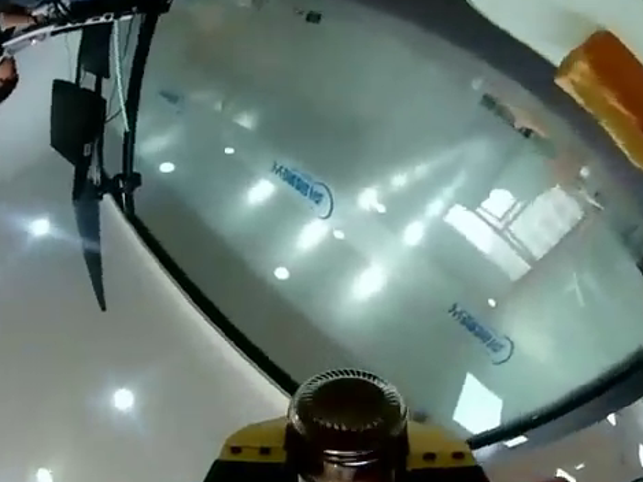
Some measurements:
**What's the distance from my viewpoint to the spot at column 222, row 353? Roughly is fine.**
approximately 144 centimeters

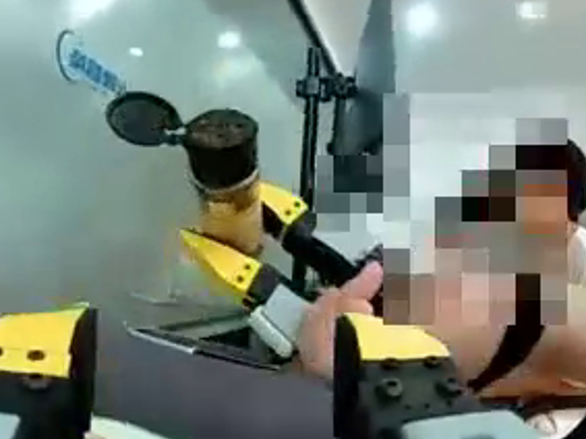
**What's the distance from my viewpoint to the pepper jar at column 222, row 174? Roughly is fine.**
approximately 22 centimeters

